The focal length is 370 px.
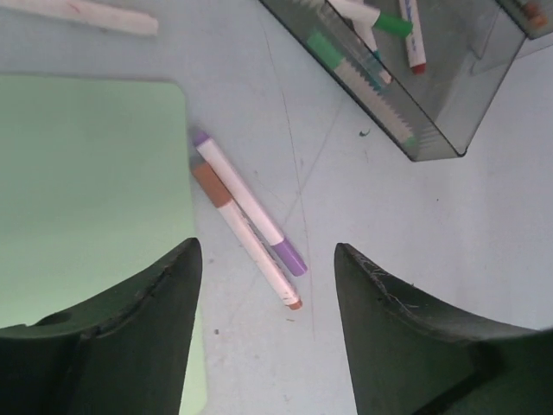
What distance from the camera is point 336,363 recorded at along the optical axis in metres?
0.291

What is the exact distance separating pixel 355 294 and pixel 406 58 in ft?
0.929

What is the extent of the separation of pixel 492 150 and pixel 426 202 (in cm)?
10.7

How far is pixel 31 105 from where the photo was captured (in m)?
0.208

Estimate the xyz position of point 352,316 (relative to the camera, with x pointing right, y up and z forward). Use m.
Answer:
(0.024, -0.035, 0.118)

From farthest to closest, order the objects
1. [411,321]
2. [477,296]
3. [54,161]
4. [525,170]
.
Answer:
[525,170]
[477,296]
[54,161]
[411,321]

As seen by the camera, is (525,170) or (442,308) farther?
(525,170)

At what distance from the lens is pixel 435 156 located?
30.6 centimetres

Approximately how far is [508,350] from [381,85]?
250 mm

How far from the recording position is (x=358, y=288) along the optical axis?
10.9 centimetres

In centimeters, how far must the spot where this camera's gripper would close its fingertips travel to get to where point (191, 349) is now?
12.8

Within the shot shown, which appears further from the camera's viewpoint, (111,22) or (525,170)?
(525,170)

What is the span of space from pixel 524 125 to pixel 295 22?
0.944 ft

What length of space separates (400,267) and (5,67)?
0.313m

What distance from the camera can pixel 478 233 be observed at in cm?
36.5

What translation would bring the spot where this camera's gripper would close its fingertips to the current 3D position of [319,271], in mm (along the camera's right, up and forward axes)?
(37, -31, 138)

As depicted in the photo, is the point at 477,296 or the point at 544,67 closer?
the point at 477,296

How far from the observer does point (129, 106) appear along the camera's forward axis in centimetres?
23.0

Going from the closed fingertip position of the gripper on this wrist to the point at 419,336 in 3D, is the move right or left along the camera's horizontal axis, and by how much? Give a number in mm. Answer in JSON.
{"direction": "right", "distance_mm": 30}

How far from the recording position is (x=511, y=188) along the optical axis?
1.274 feet

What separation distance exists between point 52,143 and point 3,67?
0.157 feet

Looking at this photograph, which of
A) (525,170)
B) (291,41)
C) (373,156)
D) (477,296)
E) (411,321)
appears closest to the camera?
(411,321)

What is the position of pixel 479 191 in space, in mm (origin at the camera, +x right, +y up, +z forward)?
(199, 16, 367)

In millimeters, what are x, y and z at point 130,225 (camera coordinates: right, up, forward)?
(-90, -11, 228)

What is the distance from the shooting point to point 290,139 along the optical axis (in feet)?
0.918

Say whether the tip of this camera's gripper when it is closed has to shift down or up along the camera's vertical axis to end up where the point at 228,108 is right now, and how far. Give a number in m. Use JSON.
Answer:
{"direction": "up", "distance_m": 0.087}

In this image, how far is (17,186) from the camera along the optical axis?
20.3 centimetres
